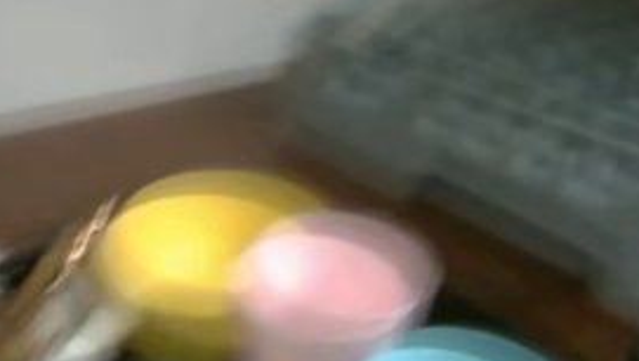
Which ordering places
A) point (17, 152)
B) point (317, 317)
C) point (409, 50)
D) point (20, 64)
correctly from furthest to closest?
point (409, 50), point (20, 64), point (17, 152), point (317, 317)

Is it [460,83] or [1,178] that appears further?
[460,83]

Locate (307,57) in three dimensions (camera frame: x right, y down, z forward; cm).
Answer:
(-1.2, -11.0, 67.9)

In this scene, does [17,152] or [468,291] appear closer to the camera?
[468,291]

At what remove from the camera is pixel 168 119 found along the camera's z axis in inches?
25.69

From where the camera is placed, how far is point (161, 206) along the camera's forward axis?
445mm

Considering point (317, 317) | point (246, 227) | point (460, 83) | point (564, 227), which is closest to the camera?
point (317, 317)

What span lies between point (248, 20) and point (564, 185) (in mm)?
378

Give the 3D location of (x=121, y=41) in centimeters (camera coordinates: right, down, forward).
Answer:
(-18.2, -12.7, 68.0)

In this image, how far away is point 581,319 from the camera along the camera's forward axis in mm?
466

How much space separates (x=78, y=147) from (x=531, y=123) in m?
0.352

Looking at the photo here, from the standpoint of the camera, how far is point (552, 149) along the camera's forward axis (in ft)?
1.834

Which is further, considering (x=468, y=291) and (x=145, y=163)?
(x=145, y=163)

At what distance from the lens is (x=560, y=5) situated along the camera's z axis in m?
0.851

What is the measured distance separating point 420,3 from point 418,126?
0.224 m

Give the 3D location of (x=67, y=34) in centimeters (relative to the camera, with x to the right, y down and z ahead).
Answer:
(-22.0, -12.7, 64.2)

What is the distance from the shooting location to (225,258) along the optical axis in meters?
0.462

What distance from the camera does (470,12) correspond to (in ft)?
2.608

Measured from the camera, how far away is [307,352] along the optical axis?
316mm

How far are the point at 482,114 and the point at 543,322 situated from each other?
215 mm

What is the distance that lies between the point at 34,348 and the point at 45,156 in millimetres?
259

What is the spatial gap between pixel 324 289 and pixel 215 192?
0.157 meters

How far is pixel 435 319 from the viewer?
1.470 feet
